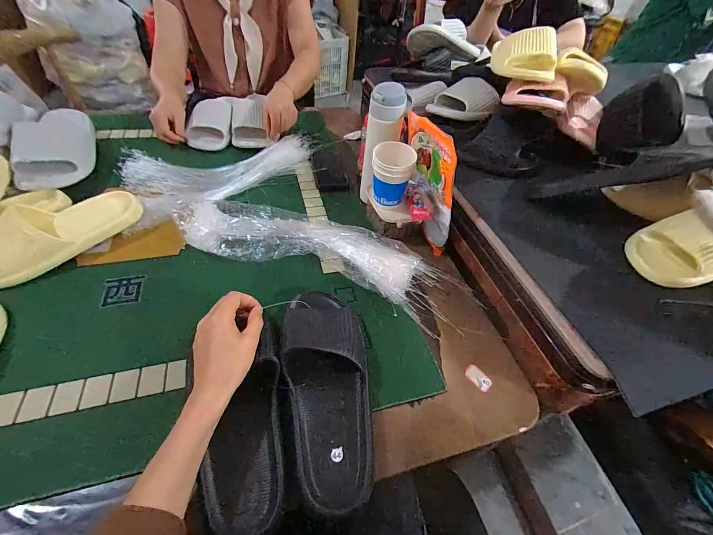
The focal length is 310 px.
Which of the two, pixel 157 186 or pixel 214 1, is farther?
pixel 214 1

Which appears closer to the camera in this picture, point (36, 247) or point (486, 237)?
point (486, 237)

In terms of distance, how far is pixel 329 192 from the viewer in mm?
718

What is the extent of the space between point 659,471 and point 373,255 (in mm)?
751

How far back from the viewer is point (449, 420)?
402mm

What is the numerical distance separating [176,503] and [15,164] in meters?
0.747

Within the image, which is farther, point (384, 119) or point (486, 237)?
point (384, 119)

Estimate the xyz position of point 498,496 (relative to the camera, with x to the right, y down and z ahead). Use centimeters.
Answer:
(42.5, 68.6, 94.3)

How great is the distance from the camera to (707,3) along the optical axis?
4.428 ft

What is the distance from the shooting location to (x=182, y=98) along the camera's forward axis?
81.1 centimetres

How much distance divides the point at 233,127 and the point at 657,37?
2.007 meters

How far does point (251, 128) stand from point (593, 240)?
0.804m

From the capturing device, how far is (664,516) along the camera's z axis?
2.040ft

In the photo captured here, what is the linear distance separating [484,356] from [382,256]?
21.8 centimetres

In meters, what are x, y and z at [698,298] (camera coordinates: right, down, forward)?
(0.459, 0.042, 0.421)

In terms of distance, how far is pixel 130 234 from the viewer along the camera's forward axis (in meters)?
0.568

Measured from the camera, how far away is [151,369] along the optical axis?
41.3 cm

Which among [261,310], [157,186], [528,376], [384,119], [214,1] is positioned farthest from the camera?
[214,1]

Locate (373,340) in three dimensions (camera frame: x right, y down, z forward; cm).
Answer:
(2.5, 11.0, 47.2)

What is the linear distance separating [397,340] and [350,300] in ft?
0.317

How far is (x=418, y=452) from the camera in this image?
376mm

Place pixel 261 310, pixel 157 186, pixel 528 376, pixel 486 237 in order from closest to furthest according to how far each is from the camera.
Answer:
pixel 261 310 < pixel 528 376 < pixel 486 237 < pixel 157 186

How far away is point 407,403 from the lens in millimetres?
412
